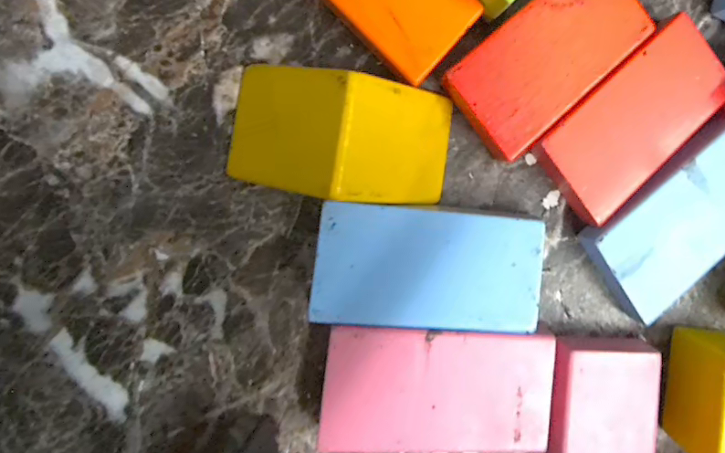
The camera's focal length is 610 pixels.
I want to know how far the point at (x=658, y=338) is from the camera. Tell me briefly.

Somewhere near 7.3 inches.

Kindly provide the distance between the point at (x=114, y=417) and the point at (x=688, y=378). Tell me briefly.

The distance is about 6.0 inches.

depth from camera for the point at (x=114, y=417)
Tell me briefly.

Roughly 7.2 inches.

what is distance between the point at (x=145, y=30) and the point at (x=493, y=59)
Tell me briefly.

roughly 3.6 inches

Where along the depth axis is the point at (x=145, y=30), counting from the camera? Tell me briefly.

6.8 inches from the camera.

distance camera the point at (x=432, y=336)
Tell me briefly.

Roughly 6.6 inches.

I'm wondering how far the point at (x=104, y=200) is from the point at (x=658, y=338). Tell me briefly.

It comes to 6.3 inches.

